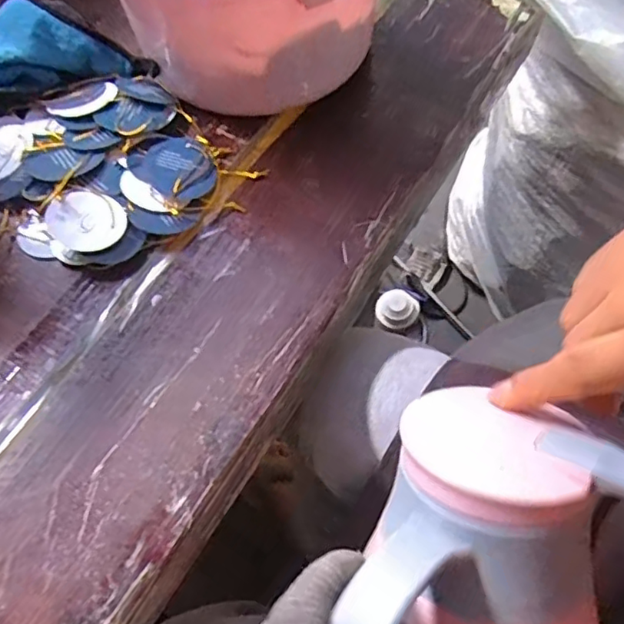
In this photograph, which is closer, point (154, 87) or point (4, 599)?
point (4, 599)

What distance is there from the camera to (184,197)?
1.416 ft

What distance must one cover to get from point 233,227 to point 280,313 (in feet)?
0.26

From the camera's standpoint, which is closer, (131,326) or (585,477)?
(585,477)

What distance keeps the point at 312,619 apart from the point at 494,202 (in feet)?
2.44

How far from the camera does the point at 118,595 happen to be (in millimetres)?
319

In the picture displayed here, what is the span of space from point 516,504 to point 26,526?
0.27 metres

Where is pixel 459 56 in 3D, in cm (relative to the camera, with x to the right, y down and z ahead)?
(12.5, -21.7, 49.9)

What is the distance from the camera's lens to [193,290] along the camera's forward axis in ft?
1.33

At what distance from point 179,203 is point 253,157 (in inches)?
2.89

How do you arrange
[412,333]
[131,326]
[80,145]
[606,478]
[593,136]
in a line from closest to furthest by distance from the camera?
1. [606,478]
2. [131,326]
3. [80,145]
4. [593,136]
5. [412,333]

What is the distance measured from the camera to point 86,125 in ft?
1.48

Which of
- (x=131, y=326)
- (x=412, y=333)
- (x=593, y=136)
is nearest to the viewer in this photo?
(x=131, y=326)

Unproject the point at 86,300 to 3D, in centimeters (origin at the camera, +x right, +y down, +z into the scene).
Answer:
(-15.6, -0.8, 40.5)

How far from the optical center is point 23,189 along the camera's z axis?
1.452 feet

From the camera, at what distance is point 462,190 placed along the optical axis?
112.6cm

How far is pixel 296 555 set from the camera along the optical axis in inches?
29.25

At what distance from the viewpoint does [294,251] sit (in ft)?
1.38

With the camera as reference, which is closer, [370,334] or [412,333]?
[370,334]

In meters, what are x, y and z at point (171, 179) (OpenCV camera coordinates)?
(-0.104, -0.099, 0.437)

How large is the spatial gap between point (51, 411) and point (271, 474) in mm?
447

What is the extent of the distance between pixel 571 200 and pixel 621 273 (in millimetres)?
463

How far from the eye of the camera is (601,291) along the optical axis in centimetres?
25.5
